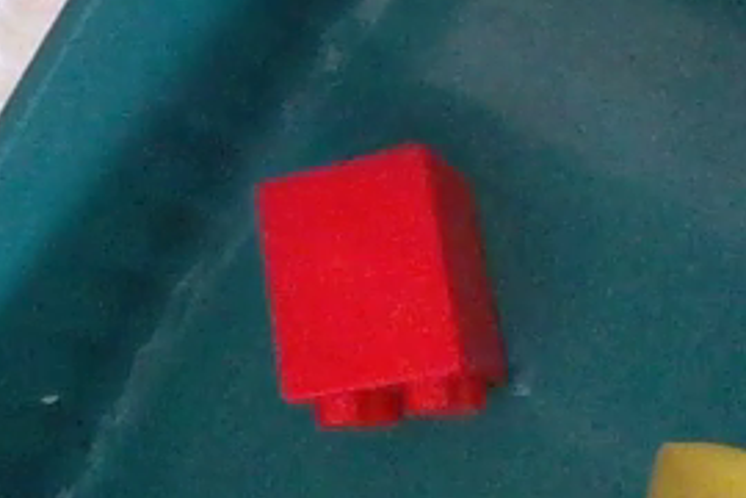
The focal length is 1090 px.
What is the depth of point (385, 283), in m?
0.18
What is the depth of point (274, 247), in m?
0.19
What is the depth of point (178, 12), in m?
0.20
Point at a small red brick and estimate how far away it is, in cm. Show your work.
Location: (379, 275)
Edge pixels: (360, 156), (398, 419)
Size in pixels = √((398 − 360)² + (419 − 156)²) = 266 px
Real size ≈ 4.8 cm
Depth = focal length × real size ÷ size in pixels = 1090 × 4.8 ÷ 266 = 19.7 cm
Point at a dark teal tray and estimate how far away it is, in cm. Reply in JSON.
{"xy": [95, 106], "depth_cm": 19.0}
